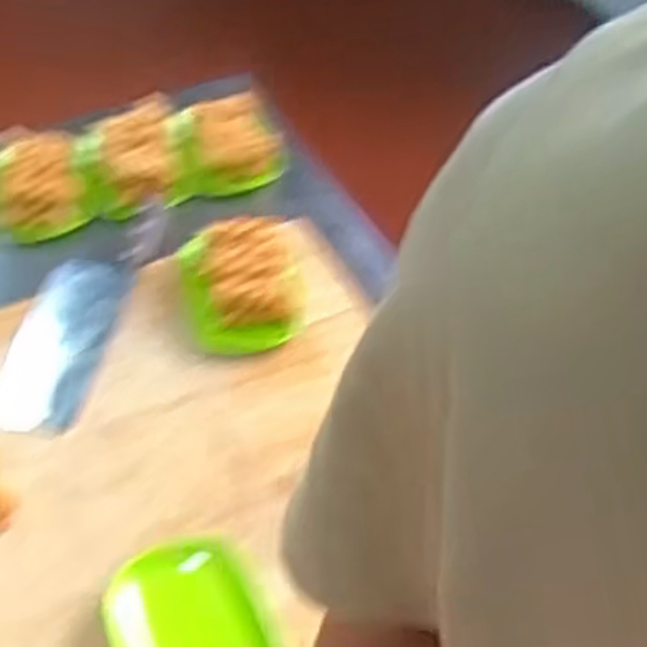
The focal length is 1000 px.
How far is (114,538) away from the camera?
0.857m

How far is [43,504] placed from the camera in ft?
2.829

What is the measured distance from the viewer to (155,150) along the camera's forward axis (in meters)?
1.178

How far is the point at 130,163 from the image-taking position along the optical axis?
3.824 ft

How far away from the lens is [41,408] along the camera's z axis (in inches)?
37.91

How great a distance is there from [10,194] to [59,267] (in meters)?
0.112

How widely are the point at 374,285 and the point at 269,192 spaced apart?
182mm

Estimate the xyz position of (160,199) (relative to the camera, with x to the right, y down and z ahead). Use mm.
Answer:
(-199, -150, 1191)

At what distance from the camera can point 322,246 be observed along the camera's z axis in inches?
44.09

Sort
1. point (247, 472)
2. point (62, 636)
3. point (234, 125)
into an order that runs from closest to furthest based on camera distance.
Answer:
point (62, 636), point (247, 472), point (234, 125)

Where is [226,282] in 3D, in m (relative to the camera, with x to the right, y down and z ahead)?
(-0.100, -0.043, 1.010)

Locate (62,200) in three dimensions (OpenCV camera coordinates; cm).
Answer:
(-30.4, -14.3, 113.2)

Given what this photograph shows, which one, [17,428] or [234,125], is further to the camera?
[234,125]

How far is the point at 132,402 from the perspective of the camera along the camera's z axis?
0.946 m

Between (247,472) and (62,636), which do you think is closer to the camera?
(62,636)

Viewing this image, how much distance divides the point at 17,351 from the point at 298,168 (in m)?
0.409

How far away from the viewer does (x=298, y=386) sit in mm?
988

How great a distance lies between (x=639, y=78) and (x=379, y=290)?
915mm

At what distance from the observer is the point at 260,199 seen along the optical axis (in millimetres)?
1191

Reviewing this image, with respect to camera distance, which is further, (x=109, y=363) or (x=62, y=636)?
(x=109, y=363)

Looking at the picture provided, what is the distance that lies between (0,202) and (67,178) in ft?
0.269

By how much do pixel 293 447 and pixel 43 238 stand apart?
0.408 m

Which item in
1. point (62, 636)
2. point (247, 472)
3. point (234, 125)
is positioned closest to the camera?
point (62, 636)
